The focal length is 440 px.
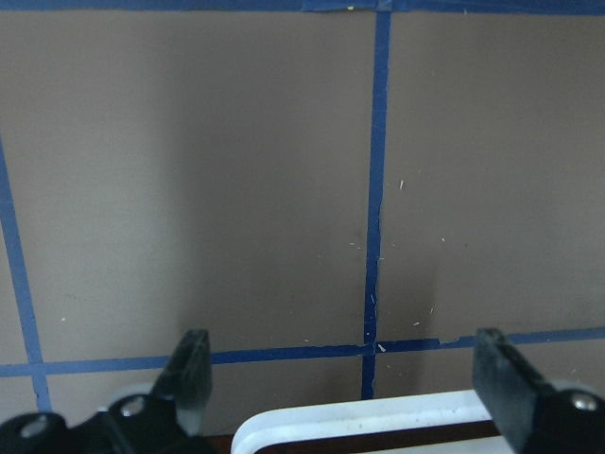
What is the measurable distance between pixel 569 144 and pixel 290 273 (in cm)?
21.4

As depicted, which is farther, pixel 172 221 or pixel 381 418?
pixel 172 221

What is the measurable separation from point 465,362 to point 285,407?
0.144m

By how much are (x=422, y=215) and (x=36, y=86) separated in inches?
10.18

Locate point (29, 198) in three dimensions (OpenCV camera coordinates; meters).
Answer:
(-0.179, -0.018, 0.281)

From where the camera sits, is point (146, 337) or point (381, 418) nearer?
point (381, 418)

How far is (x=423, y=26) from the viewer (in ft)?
0.911

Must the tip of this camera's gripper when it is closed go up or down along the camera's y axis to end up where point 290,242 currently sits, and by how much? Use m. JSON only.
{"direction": "up", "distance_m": 0.027}

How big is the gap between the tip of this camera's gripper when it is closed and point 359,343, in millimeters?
180

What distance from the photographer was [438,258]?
1.046 ft

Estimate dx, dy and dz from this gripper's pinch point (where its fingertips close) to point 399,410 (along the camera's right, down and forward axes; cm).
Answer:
(2.6, 3.9, 2.7)

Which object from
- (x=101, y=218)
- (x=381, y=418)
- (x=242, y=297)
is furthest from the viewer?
(x=242, y=297)

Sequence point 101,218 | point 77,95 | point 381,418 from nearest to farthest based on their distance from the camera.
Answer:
point 381,418
point 77,95
point 101,218

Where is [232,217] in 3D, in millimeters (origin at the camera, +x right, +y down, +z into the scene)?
(-52, -6, 297)

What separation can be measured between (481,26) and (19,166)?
305mm

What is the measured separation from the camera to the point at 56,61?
262 mm

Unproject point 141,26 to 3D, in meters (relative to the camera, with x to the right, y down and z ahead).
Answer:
(-0.100, -0.118, 0.262)

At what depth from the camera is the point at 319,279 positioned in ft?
1.031

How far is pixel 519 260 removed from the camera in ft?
1.068

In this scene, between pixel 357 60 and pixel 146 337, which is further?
pixel 146 337

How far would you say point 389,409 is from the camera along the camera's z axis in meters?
0.186

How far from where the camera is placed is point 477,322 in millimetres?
335

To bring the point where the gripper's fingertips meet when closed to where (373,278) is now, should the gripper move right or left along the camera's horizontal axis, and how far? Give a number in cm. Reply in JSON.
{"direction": "right", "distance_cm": 3.4}

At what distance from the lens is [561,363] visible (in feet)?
1.155

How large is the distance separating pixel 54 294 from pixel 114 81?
148 millimetres

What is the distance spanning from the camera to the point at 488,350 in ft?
0.433
